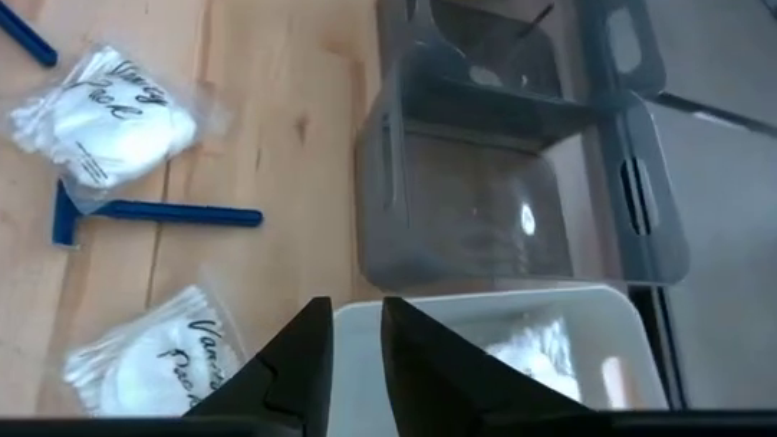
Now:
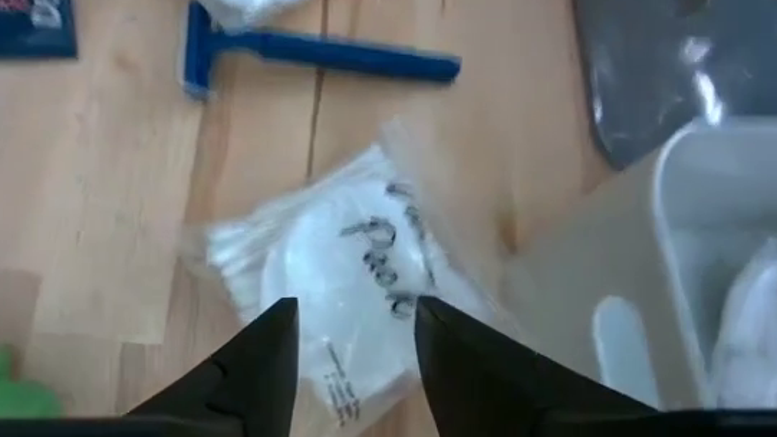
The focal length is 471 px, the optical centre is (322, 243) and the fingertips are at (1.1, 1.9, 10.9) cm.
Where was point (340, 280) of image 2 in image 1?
[157, 389]
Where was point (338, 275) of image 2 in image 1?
[156, 383]
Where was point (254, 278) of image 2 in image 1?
[97, 388]
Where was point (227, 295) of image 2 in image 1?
[78, 401]
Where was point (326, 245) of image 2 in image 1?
[148, 363]
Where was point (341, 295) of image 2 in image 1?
[157, 400]
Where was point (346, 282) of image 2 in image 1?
[161, 390]
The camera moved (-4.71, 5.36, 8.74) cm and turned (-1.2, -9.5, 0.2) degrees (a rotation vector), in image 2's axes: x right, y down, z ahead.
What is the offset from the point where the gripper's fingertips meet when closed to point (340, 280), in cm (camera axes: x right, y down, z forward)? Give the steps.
In image 1: (157, 389)
Lens distortion: small
With the camera's turn undone = (157, 389) rotated by (1.2, 9.5, -0.2) degrees = (242, 373)
Parallax in x = 242 − 340 = -98 px
Pixels from centre = 242 − 322 = -80 px
Depth = (focal length × move right − pixels from centre × move ahead) ÷ parallax = (471 × (-4.71) − (-80) × 8.74) ÷ (-98) = (-2218.41 − (-699.2)) ÷ (-98) = -1519.21 ÷ (-98) = 15.5 cm
Right of the camera = (x − centre x) × depth ÷ focal length = (340 − 322) × 15.5 ÷ 471 = 0.6 cm
Down from the camera = (y − centre y) × depth ÷ focal length = (280 − 243) × 15.5 ÷ 471 = 1.2 cm
Offset = (right, down, depth) − fingertips = (0.6, 1.2, 15.5) − (1.1, 1.9, 10.9) = (-0.5, -0.7, 4.6) cm
Would closing now pinch that exact spot? no
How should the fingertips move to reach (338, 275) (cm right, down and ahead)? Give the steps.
In image 1: (156, 383)
Lens distortion: small
With the camera's turn undone = (156, 383) rotated by (1.2, 9.5, -0.2) degrees = (241, 367)
Parallax in x = 241 − 338 = -97 px
Pixels from centre = 241 − 322 = -81 px
Depth = (focal length × move right − pixels from centre × move ahead) ÷ parallax = (471 × (-4.71) − (-81) × 8.74) ÷ (-97) = (-2218.41 − (-707.94)) ÷ (-97) = -1510.47 ÷ (-97) = 15.6 cm
Right of the camera = (x − centre x) × depth ÷ focal length = (338 − 322) × 15.6 ÷ 471 = 0.5 cm
Down from the camera = (y − centre y) × depth ÷ focal length = (275 − 243) × 15.6 ÷ 471 = 1.1 cm
Offset = (right, down, depth) − fingertips = (0.5, 1.1, 15.6) − (1.1, 1.9, 10.9) = (-0.6, -0.8, 4.7) cm
Would closing now pinch that exact spot? no
